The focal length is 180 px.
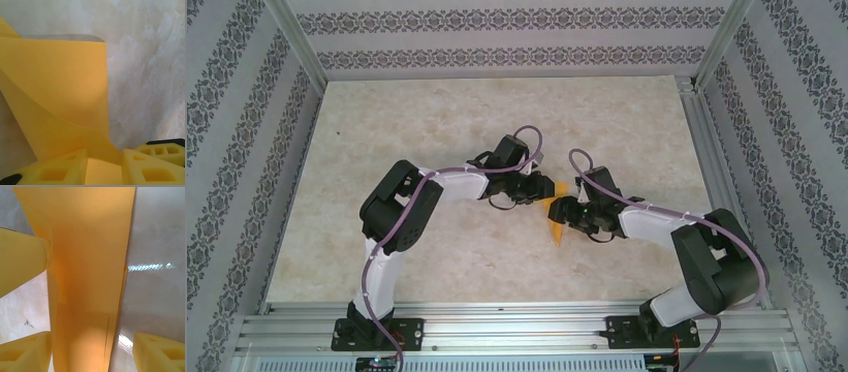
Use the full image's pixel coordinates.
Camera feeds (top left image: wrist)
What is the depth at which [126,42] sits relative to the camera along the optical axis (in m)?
0.142

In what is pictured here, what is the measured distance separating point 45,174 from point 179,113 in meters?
0.260

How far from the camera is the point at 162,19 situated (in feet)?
0.599

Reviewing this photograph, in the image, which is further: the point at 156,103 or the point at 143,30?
the point at 156,103

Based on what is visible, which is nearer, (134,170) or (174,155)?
(134,170)

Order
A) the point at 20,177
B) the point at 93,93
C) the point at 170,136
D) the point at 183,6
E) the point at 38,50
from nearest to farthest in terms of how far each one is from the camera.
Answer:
1. the point at 20,177
2. the point at 38,50
3. the point at 93,93
4. the point at 183,6
5. the point at 170,136

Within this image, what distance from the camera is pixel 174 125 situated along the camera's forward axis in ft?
0.863

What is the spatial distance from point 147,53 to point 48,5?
0.110 meters

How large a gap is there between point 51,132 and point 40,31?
0.050 meters

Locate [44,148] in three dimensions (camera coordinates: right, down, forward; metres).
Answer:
(-0.023, 0.027, 0.087)

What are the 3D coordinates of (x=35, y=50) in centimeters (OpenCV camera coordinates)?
(-2.7, -2.0, 8.4)

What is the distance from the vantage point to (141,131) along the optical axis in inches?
7.27

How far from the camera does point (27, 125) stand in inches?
3.33

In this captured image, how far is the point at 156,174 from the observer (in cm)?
7.0

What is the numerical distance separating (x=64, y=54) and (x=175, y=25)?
17.3 cm

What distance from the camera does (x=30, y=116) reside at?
0.084 metres

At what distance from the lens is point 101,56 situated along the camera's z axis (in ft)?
0.387
